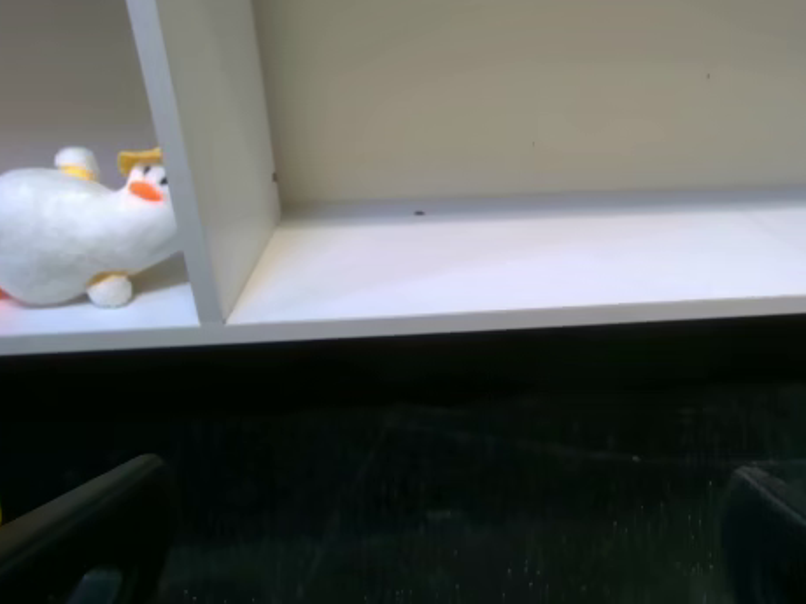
- After a 130 millimeters push forward along its pointing axis, is the end effector still shy of the white plush duck at pixel x=67, y=233? True or false?
- true
- Relative to the gripper, how far over to the left or right is the white plush duck at pixel x=67, y=233?
- 205 millimeters to the left
